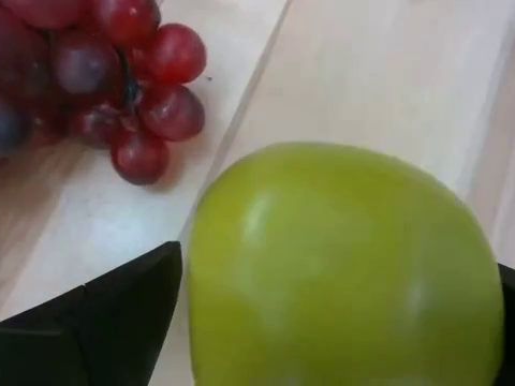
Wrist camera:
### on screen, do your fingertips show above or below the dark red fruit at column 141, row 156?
The fingertips appear below the dark red fruit at column 141, row 156 in the image.

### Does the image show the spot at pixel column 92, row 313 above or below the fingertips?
In the image, the spot at pixel column 92, row 313 is below the fingertips.

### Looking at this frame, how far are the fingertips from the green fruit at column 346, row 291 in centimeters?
Estimated at 4.6 centimeters.

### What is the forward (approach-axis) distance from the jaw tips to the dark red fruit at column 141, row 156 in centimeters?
That'd be 0.8 centimeters.

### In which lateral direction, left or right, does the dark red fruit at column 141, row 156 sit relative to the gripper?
Left, judging by the image.

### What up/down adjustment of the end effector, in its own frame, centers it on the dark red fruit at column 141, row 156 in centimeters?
3.1 centimeters up in the wrist view.

